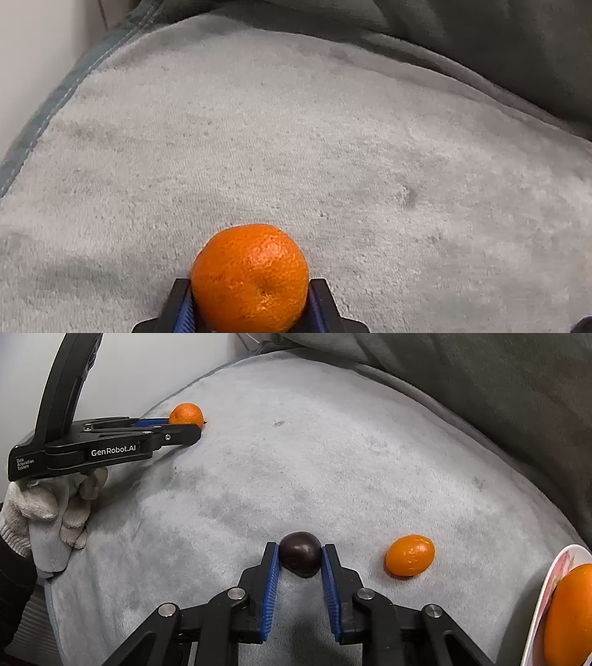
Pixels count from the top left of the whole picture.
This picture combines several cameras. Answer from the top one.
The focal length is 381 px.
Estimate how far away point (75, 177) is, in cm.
14.4
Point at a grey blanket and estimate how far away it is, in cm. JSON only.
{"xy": [321, 165], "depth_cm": 17.0}
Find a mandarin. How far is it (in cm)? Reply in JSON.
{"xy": [251, 291], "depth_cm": 10.1}
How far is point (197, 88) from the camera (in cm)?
19.1
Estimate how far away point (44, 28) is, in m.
0.155
